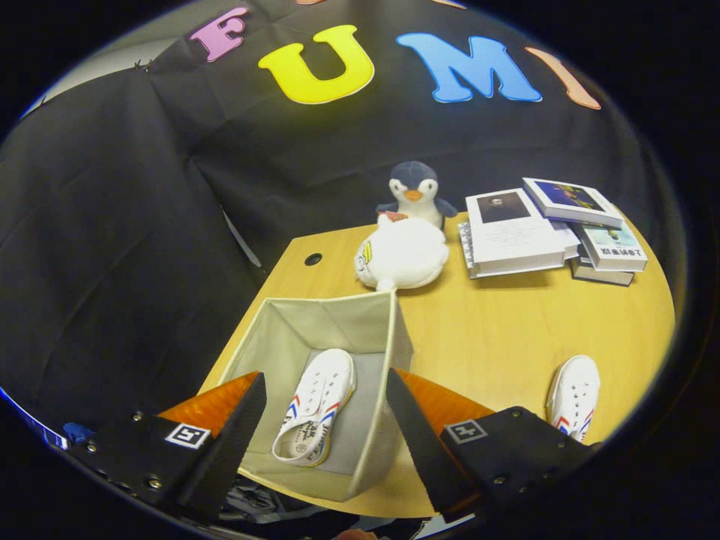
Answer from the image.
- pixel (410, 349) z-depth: 0.356 meters
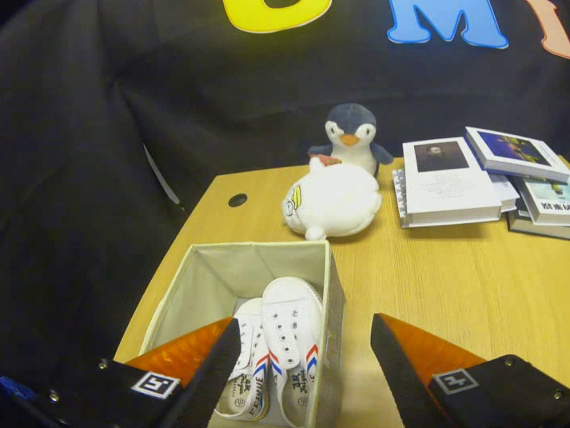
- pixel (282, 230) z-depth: 0.590 meters
